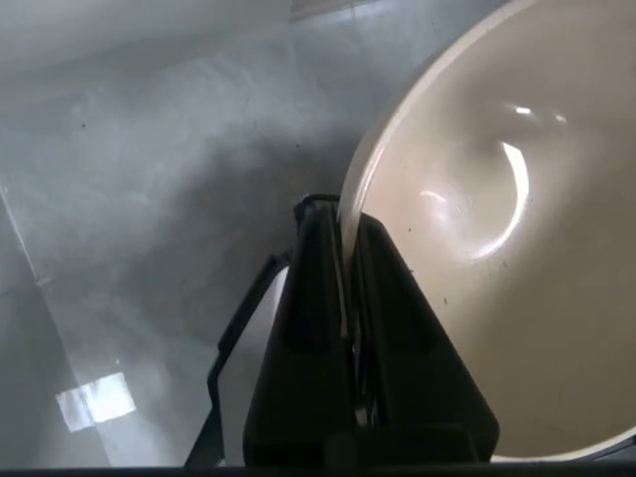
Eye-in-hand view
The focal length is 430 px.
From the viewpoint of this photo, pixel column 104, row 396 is 27.5 inches away.
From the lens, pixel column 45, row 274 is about 25.1 inches away.
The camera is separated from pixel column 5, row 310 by 23.0 inches.
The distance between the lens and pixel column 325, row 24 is 25.5 inches.
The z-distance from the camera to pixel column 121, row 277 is 25.8 inches.
